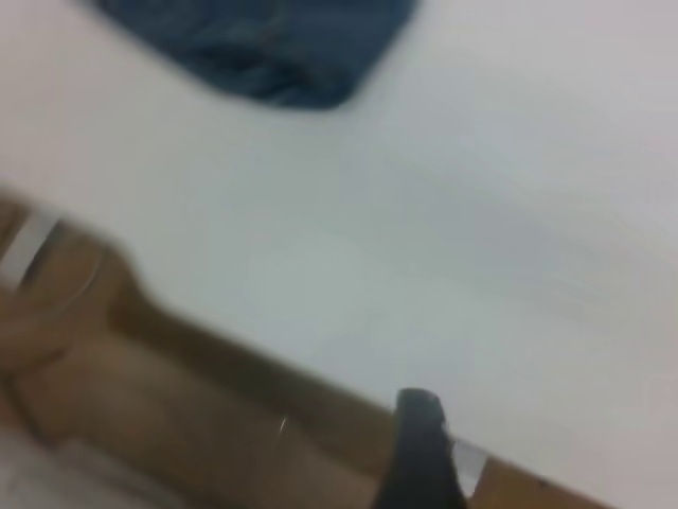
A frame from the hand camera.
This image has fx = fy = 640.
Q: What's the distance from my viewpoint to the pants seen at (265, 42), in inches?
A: About 17.8 inches.
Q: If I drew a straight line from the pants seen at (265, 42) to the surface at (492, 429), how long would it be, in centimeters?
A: Straight line: 29.5 centimeters.
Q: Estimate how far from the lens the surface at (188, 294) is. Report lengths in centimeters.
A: Looks like 40.7 centimeters.
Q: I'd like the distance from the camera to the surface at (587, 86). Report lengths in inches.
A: About 16.8 inches.
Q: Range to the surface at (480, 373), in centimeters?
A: About 37.8 centimeters from the camera.
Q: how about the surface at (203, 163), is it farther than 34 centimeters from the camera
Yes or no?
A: Yes
